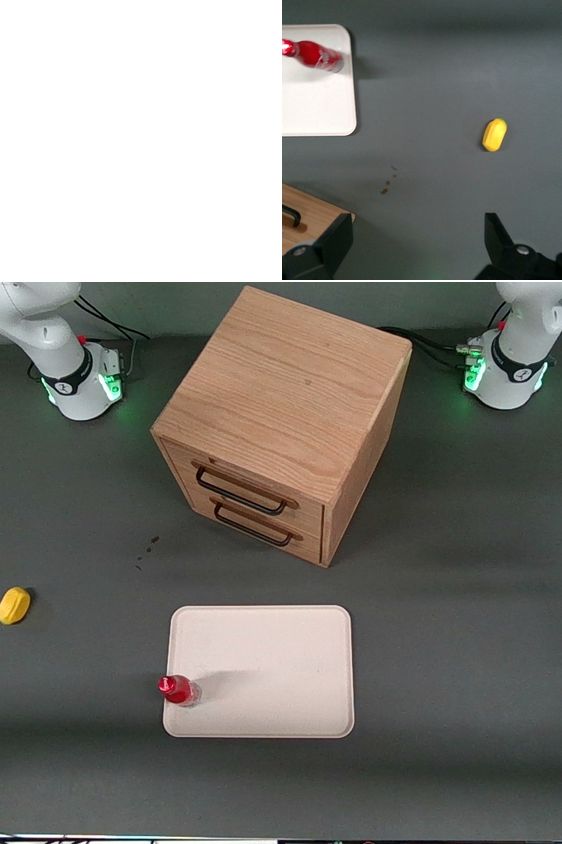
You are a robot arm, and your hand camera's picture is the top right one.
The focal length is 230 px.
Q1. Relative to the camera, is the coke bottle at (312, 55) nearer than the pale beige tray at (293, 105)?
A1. yes

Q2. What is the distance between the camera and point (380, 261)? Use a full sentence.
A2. From the viewpoint of this photo, point (380, 261) is 26.1 inches away.

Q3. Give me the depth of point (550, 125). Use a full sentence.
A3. Point (550, 125) has a depth from the camera of 22.3 inches.

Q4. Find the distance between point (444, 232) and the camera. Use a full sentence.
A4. Looking through the camera, point (444, 232) is about 25.1 inches away.

